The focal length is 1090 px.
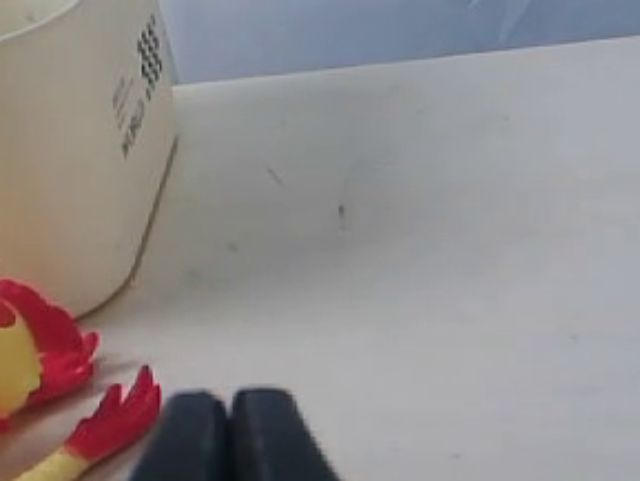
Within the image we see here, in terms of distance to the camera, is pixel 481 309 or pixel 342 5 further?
pixel 342 5

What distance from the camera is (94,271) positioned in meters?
0.49

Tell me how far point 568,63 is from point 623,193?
14.7cm

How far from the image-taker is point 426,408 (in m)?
0.41

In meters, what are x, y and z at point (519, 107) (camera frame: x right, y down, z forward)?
(0.108, -0.073, 0.603)

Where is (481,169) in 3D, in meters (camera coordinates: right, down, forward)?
(0.081, -0.036, 0.555)

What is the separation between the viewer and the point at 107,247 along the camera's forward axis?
1.604 feet

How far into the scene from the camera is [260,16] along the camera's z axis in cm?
81.1

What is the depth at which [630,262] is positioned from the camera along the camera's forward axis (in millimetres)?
473

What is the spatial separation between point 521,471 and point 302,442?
295 mm

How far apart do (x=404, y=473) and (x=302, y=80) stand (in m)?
0.34

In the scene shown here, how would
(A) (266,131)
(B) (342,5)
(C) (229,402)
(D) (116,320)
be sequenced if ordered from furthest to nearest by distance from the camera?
(B) (342,5) > (A) (266,131) > (D) (116,320) > (C) (229,402)

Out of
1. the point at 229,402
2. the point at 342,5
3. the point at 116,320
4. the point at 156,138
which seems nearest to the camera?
the point at 229,402

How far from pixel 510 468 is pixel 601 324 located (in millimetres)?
85

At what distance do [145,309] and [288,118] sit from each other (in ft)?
0.61

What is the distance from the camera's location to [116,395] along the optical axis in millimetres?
423

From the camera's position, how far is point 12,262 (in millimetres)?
464

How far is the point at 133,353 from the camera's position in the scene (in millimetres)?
468

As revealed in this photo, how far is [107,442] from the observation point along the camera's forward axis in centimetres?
40.4

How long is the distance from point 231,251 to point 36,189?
11.2 centimetres

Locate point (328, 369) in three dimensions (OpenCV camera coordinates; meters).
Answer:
(0.003, 0.051, 0.442)

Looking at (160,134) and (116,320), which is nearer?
(116,320)

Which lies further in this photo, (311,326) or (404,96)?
(404,96)
